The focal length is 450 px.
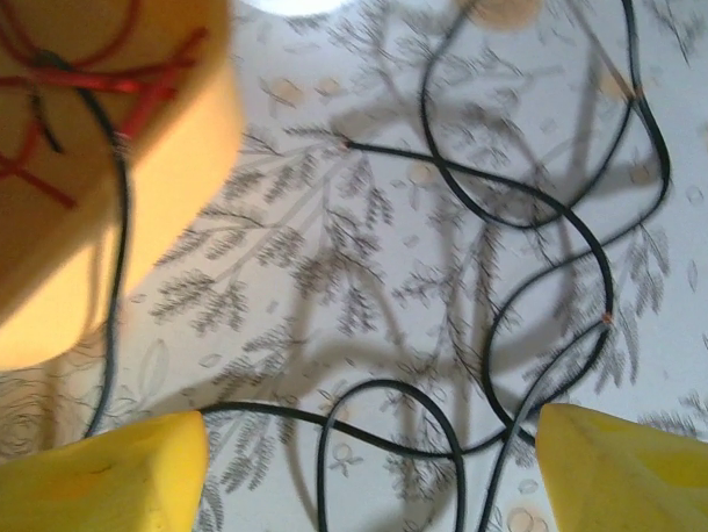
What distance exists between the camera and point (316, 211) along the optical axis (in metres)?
0.178

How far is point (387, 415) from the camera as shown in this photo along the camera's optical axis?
0.522 feet

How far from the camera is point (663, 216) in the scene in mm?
175

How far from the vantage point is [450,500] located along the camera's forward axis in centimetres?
15.2

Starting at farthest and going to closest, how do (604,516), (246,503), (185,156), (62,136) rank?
1. (62,136)
2. (246,503)
3. (185,156)
4. (604,516)

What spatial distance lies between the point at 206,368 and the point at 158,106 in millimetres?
92

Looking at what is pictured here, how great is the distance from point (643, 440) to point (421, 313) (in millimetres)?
98

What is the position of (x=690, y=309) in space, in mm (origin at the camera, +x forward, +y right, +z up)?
(166, 127, -16)

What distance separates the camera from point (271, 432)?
0.520 feet

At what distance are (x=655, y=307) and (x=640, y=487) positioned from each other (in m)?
0.131

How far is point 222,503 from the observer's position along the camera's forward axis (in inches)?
6.03

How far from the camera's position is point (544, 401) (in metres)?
0.159

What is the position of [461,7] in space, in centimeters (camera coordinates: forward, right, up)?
(20.0, 4.8, 11.6)

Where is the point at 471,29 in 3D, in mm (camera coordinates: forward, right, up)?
(197, 52, 104)

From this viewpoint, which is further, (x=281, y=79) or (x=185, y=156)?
(x=281, y=79)

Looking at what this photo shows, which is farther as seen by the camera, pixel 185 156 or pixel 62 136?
pixel 62 136

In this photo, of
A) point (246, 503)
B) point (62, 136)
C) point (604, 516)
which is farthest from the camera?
point (62, 136)

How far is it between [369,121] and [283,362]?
0.336 ft

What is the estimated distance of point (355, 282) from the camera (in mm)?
171

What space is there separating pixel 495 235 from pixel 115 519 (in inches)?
5.88

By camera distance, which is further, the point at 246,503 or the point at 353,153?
the point at 353,153

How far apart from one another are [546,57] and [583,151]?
4.6 centimetres

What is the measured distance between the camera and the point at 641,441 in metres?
0.072
